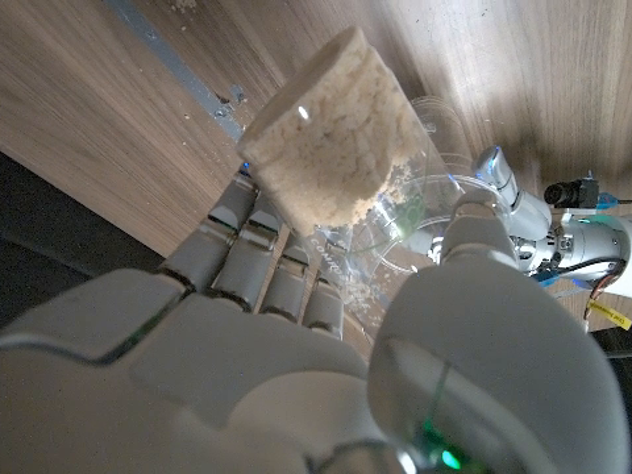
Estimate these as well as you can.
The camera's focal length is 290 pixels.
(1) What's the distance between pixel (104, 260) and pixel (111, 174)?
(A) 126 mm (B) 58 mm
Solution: A
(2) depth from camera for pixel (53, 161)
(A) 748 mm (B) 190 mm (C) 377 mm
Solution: C
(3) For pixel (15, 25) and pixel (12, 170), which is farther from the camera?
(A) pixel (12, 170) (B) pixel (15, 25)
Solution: A
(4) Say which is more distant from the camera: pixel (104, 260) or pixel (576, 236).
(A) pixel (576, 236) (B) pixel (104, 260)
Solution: B
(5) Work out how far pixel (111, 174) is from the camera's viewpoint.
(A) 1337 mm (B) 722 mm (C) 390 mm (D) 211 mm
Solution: C
